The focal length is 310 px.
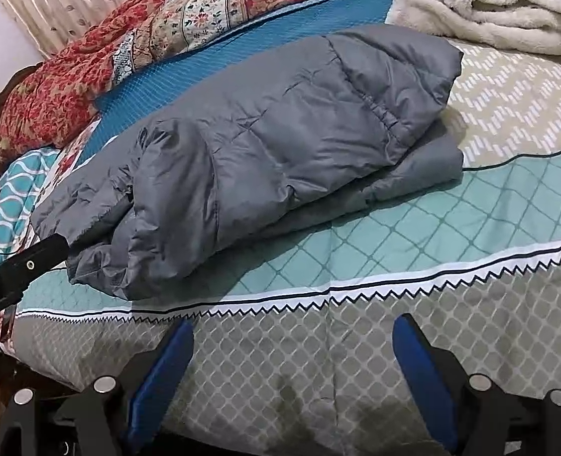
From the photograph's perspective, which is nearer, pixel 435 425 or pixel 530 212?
pixel 435 425

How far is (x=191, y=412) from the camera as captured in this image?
21.9 cm

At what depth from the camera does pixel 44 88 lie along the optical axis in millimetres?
879

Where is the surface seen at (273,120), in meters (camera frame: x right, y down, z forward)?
(-0.005, -0.080, 0.222)

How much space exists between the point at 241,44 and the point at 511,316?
2.267ft

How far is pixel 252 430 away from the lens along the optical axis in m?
0.20

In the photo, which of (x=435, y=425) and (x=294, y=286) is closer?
(x=435, y=425)

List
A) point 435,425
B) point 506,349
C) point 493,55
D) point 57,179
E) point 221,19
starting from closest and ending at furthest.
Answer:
1. point 435,425
2. point 506,349
3. point 493,55
4. point 221,19
5. point 57,179

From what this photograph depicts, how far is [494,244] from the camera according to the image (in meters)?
0.17

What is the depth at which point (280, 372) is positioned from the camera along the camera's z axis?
20.0 centimetres

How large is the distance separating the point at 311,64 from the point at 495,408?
9.80 inches

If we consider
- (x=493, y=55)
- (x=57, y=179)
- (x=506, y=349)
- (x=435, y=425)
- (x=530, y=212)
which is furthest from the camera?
(x=57, y=179)

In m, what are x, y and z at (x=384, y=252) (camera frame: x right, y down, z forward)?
(0.074, 0.017, 0.210)

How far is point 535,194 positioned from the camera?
0.17m

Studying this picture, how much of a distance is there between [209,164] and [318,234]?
10.0 centimetres

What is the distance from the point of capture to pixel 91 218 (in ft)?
0.80

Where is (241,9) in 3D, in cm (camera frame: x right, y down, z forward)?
(-9.8, -53.8, 61.9)

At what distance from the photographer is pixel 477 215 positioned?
19.1 centimetres

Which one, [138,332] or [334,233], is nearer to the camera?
[334,233]

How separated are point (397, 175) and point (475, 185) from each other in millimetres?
66

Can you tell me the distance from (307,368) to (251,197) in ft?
0.41

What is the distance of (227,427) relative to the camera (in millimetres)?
203

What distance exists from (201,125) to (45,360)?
0.41 meters
